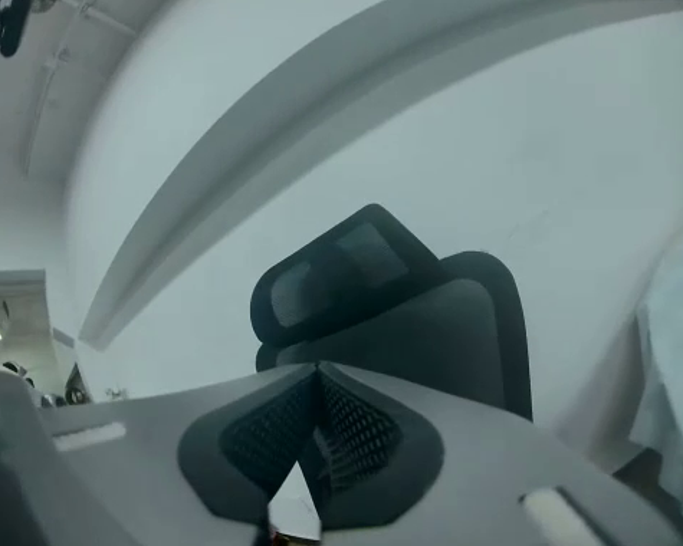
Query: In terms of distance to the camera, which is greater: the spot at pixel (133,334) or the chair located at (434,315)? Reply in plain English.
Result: The spot at pixel (133,334) is more distant.
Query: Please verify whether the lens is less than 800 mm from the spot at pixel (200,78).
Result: Yes.
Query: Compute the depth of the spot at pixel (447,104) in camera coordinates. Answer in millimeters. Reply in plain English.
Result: That's 387 mm.
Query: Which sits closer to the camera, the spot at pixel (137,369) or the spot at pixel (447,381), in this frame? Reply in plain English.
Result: I'd say the spot at pixel (447,381).
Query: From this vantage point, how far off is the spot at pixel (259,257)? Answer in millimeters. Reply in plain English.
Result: Its depth is about 540 mm.
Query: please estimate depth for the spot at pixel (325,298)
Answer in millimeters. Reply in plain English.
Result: Depth: 424 mm.
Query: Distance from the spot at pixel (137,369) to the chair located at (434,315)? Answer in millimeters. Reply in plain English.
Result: That's roughly 1420 mm.
